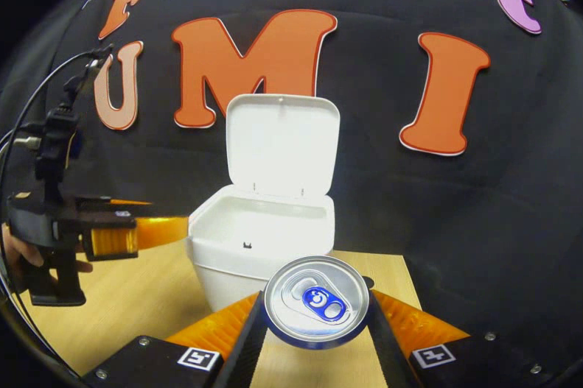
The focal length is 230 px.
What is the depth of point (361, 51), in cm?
34.2
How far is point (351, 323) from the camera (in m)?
0.112
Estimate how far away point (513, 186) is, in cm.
41.5
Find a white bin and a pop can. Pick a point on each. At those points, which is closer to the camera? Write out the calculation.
White bin: pixel (263, 222), depth: about 45.8 cm
Pop can: pixel (315, 300), depth: about 12.1 cm
Depths: 12.1 < 45.8
Answer: pop can
